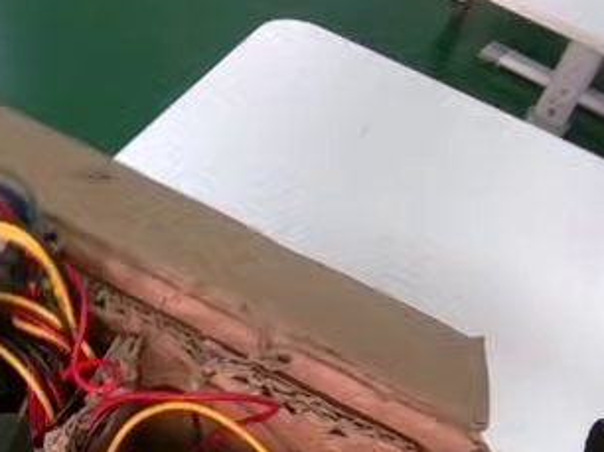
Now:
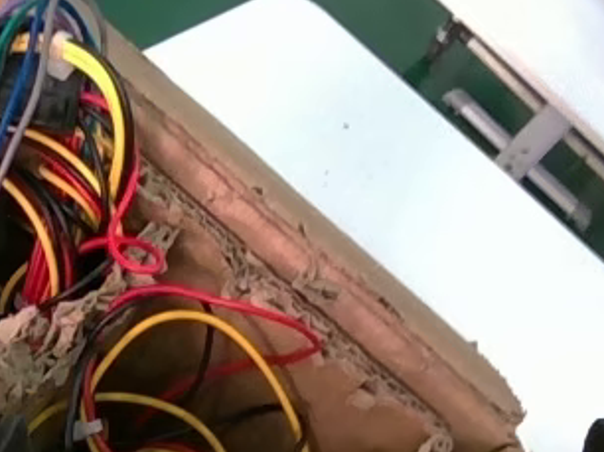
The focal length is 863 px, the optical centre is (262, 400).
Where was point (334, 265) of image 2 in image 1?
[281, 331]
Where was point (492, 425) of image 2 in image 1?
[458, 437]
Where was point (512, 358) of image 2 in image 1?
[582, 311]
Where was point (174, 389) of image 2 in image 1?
out of view
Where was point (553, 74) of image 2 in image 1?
[569, 10]
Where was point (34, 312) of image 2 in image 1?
[28, 447]
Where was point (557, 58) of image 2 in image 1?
out of view
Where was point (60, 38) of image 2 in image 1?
out of view
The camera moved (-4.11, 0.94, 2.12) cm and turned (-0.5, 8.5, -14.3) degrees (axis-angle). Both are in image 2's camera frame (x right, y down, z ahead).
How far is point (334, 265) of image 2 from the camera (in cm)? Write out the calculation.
Same point in image 1: (281, 331)
Lens distortion: small
With the camera's turn undone = (281, 331) rotated by (0.5, -8.5, 14.3) degrees = (171, 314)
Shift in x = 171 − 334 = -163 px
Pixels from centre = 171 − 262 = -91 px
Depth = (focal length × move right − pixels from centre × move ahead) / shift = (863 × (-4.11) − (-91) × 2.12) / (-163) = (-3546.93 − (-192.92)) / (-163) = -3354.01 / (-163) = 20.6 cm
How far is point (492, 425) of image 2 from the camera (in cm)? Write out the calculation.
Same point in image 1: (458, 437)
Lens distortion: small
With the camera's turn undone = (458, 437) rotated by (0.5, -8.5, 14.3) degrees = (314, 459)
Shift in x = 314 − 492 = -178 px
Pixels from centre = 314 − 262 = 52 px
Depth = (focal length × move right − pixels from centre × move ahead) / shift = (863 × (-4.11) − 52 × 2.12) / (-178) = (-3546.93 − 110.24) / (-178) = -3657.17 / (-178) = 20.5 cm
